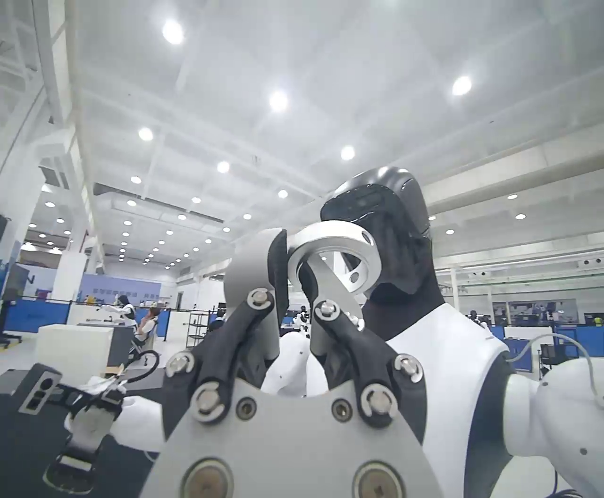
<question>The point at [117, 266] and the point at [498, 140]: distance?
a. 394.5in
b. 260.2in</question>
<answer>a.</answer>
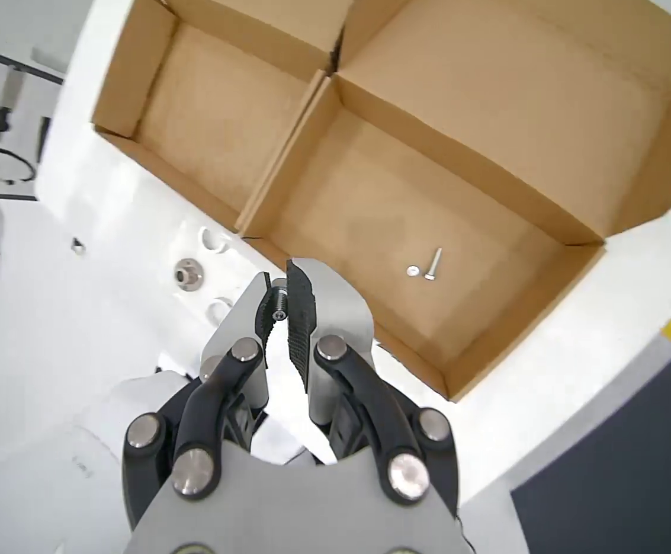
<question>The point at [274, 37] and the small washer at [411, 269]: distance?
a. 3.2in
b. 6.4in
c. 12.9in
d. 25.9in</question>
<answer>c.</answer>
